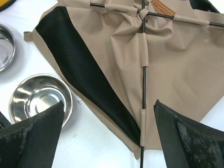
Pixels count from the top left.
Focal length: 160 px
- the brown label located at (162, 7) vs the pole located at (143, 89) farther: the brown label
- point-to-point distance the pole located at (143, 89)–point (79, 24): 205 mm
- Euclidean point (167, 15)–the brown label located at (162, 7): 69 mm
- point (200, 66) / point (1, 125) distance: 493 mm
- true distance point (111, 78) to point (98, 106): 77 mm
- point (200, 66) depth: 371 mm
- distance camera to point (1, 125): 375 mm
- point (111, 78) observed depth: 375 mm
